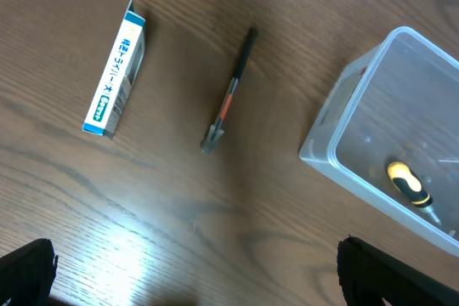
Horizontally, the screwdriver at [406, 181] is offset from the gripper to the right.
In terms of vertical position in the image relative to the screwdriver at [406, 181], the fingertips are further down.
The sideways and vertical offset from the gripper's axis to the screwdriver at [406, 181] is 28.9 cm right and 13.4 cm down.
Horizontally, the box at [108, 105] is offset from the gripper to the left.
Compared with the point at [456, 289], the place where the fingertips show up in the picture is higher.
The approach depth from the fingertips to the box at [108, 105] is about 20.5 cm.
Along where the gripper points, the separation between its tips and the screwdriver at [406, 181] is 26.1 cm.
